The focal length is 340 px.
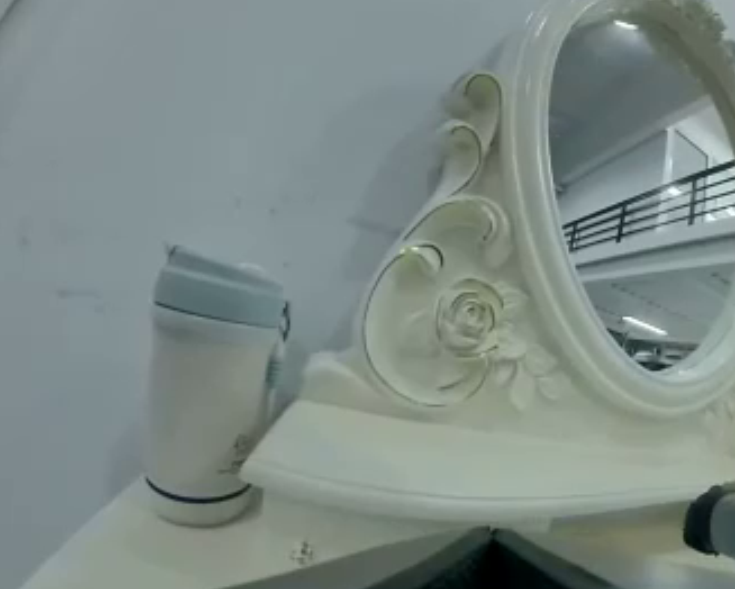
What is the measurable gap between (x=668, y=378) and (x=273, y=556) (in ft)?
1.366

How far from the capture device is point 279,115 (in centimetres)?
34.9

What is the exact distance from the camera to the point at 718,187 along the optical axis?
1.188ft

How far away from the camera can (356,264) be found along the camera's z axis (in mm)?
338

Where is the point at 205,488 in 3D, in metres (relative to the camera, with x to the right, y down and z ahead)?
(-0.117, 0.122, 0.213)

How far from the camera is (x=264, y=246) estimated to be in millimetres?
337

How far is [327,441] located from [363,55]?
15.06 inches

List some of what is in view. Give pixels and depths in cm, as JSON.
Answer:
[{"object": "white tumbler", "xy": [207, 383], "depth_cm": 21.8}]

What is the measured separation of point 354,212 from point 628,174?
35.6 centimetres

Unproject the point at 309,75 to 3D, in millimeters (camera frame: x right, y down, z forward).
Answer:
(-73, -228, 353)

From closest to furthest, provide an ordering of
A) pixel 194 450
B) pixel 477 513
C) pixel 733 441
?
pixel 477 513, pixel 194 450, pixel 733 441

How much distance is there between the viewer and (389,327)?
27.7 centimetres

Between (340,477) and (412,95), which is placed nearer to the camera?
(340,477)

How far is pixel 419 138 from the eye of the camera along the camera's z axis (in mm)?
352

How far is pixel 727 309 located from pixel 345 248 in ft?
1.864

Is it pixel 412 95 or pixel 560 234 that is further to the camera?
pixel 412 95

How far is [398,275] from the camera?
278mm

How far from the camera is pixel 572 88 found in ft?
1.139
